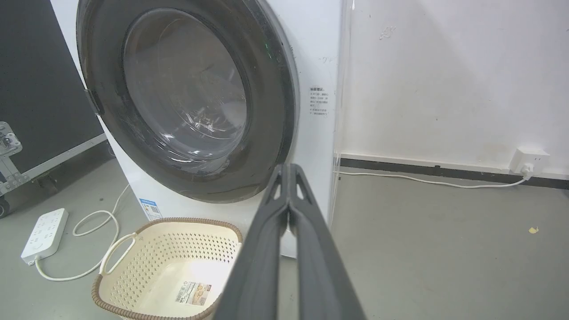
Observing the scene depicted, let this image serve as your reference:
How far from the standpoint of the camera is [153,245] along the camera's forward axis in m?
0.597

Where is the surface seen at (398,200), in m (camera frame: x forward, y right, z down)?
(0.812, 0.437, 0.158)

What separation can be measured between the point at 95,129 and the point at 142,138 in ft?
2.910

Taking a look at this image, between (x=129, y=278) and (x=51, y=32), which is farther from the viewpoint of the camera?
(x=51, y=32)

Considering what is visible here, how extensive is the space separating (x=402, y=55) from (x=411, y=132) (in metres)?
0.295

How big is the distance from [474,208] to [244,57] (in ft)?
2.983

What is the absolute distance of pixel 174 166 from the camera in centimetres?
50.6

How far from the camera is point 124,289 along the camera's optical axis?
0.506 meters

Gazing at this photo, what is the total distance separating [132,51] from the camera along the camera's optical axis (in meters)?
0.442

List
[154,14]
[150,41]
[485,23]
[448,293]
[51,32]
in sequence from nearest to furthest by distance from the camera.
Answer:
[154,14], [150,41], [448,293], [485,23], [51,32]

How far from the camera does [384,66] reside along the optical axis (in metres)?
0.767

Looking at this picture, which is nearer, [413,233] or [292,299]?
[292,299]

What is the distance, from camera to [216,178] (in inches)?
18.39

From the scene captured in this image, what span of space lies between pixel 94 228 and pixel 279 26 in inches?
37.85

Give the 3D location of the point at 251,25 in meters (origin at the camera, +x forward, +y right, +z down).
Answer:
(0.289, -0.042, -0.180)

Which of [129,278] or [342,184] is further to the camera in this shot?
[342,184]

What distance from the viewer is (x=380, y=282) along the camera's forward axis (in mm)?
563

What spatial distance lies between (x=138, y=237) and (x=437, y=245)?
84.9 cm

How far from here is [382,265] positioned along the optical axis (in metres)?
0.602

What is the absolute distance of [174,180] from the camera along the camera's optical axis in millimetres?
517

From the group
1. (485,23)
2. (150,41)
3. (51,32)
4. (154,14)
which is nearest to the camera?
(154,14)

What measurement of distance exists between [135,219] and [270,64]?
832mm

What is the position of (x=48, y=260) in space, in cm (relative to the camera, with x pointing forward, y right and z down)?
(67.3, -77.9, 33.8)
